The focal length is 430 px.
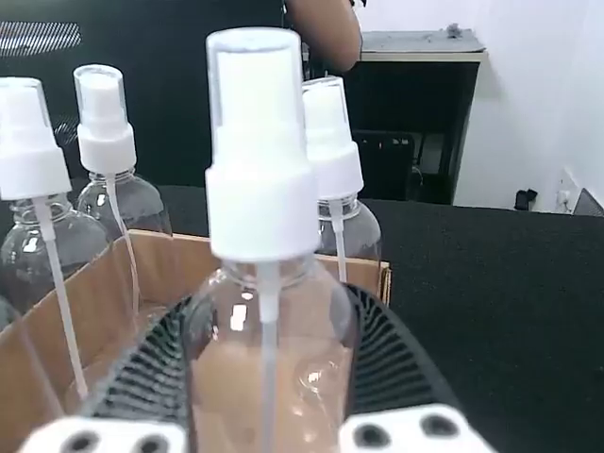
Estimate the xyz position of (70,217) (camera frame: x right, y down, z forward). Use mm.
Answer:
(-97, -2, 184)

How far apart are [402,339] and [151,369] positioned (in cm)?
5.7

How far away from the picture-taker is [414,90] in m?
1.600

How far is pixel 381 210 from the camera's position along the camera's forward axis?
37.7cm

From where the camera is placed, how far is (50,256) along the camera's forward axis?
0.178 m

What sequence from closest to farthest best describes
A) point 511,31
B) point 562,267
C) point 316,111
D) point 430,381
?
point 430,381, point 316,111, point 562,267, point 511,31

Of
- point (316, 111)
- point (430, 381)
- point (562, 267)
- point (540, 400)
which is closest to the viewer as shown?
point (430, 381)

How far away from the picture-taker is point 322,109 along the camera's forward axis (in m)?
0.152

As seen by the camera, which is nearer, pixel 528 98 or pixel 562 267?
pixel 562 267

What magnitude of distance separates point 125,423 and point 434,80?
5.533ft

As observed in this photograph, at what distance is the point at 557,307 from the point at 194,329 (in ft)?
0.811

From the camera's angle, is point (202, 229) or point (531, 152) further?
point (531, 152)

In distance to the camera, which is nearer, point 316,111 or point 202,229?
point 316,111

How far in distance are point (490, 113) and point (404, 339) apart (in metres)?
1.654

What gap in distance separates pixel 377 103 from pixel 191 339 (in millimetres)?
1641

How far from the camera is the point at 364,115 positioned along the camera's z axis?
166.6 centimetres

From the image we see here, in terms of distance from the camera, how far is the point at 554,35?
1282 millimetres

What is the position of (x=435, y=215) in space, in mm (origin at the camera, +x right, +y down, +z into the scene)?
(118, -6, 364)

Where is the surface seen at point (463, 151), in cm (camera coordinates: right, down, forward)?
(65.2, -27.9, 167.6)

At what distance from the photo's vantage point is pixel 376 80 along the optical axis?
62.76 inches

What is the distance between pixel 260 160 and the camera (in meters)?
0.092

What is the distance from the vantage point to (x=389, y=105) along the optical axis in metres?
1.639
